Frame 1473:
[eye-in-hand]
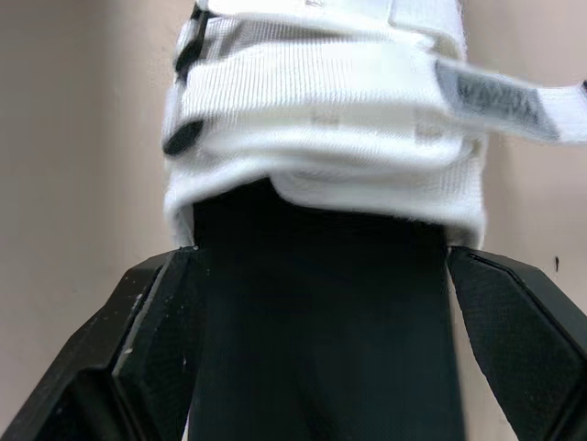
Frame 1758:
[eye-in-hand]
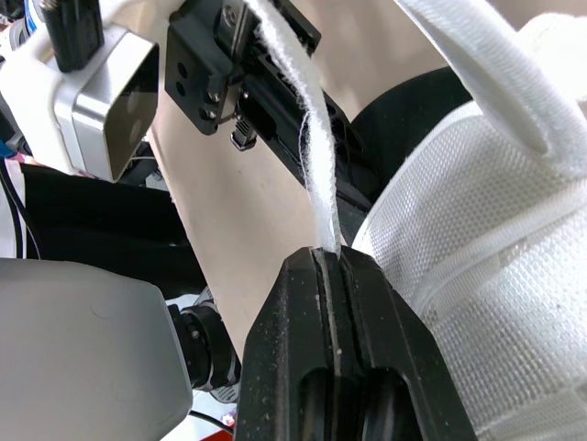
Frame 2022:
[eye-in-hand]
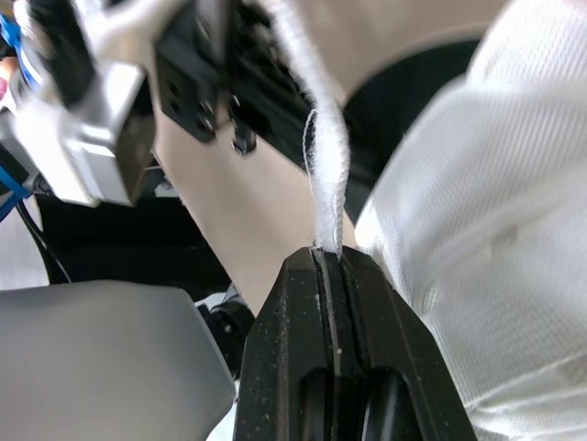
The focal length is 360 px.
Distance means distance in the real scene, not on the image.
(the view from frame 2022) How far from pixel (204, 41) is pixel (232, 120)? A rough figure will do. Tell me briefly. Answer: roughly 36 mm
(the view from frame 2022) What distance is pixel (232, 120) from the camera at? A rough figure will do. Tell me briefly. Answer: It's 160 mm away.
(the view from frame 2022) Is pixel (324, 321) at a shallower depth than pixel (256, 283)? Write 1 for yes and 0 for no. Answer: 1
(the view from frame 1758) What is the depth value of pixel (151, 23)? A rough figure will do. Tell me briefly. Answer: The depth is 124 mm.
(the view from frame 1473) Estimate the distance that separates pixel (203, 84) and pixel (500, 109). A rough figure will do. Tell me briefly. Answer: About 72 mm.
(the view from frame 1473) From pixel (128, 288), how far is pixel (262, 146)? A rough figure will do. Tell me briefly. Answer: 40 mm or so.
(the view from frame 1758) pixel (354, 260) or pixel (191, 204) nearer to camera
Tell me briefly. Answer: Pixel (354, 260) is closest.
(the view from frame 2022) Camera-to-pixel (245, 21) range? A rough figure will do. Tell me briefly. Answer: Pixel (245, 21) sits about 143 mm away.
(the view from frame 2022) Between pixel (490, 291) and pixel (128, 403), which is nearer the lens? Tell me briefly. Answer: Should be pixel (490, 291).
